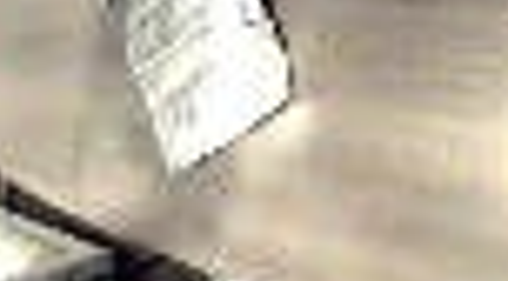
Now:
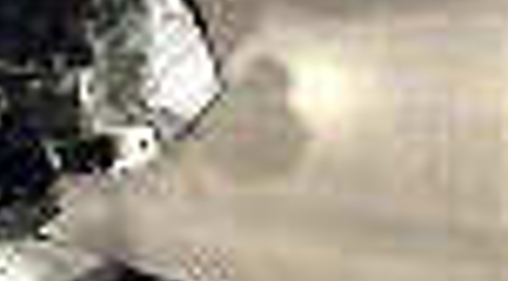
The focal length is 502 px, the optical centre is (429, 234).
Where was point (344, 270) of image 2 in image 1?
[372, 272]
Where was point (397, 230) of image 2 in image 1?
[429, 239]
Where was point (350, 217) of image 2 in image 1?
[386, 223]
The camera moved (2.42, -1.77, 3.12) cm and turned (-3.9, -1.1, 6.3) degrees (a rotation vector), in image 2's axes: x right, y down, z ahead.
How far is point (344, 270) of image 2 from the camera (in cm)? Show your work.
Match in image 1: (372, 272)
Lens distortion: small
Without the rotation = (372, 272) rotated by (3.9, 1.1, -6.3) degrees = (385, 243)
Parallax in x = 385 - 344 = 41 px
Pixels from centre = 385 - 429 = -44 px
Depth = (focal length × move right - pixels from centre × move ahead) / parallax = (502 × 2.42 - (-44) × 3.12) / 41 = (1214.84 - (-137.28)) / 41 = 1352.12 / 41 = 33.0 cm
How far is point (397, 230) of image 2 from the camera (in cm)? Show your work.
Match in image 1: (429, 239)
Lens distortion: small
Without the rotation = (429, 239) rotated by (3.9, 1.1, -6.3) degrees = (437, 204)
Parallax in x = 437 - 397 = 40 px
Pixels from centre = 437 - 429 = 8 px
Depth = (focal length × move right - pixels from centre × move ahead) / parallax = (502 × 2.42 - 8 × 3.12) / 40 = (1214.84 - 24.96) / 40 = 1189.88 / 40 = 29.7 cm
